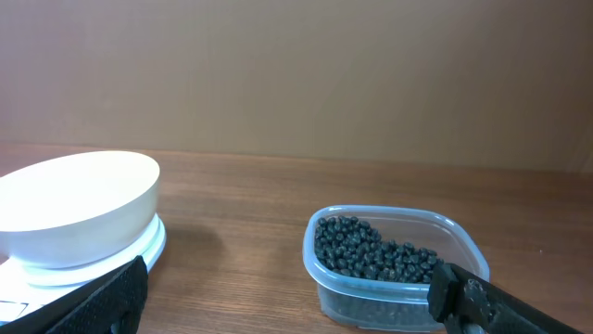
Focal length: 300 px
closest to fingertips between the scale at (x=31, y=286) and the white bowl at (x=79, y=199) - The scale
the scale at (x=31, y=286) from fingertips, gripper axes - Left by 25.4 cm, down by 15.4 cm, forward by 14.0 cm
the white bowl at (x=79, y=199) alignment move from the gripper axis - Left by 27.0 cm, down by 12.1 cm
